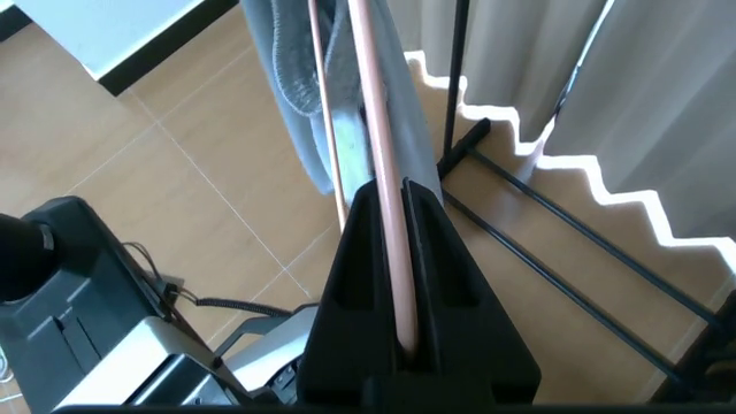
<question>Tell me the distance between the camera and the spot at pixel (513, 158).
(A) 584mm (B) 1045mm</question>
<answer>(B)</answer>
<question>The spot at pixel (224, 17) or the spot at pixel (222, 248): which one is farther away from the camera?
(A) the spot at pixel (224, 17) (B) the spot at pixel (222, 248)</question>
<answer>(A)</answer>
<question>Looking at this photo, what's the depth of the spot at pixel (545, 186)?
(A) 515mm (B) 997mm</question>
<answer>(B)</answer>
<question>Calculate the distance from the spot at pixel (625, 29) to the spot at pixel (545, 186).
(A) 831mm (B) 428mm</question>
<answer>(B)</answer>
<question>dist the spot at pixel (222, 248) to the spot at pixel (262, 128)?
(A) 239mm (B) 413mm (C) 138mm</question>
<answer>(B)</answer>
<question>Is the spot at pixel (53, 28) nearer to the point the photo was taken from than the spot at pixel (625, 29)?
(A) No (B) Yes</question>
<answer>(A)</answer>
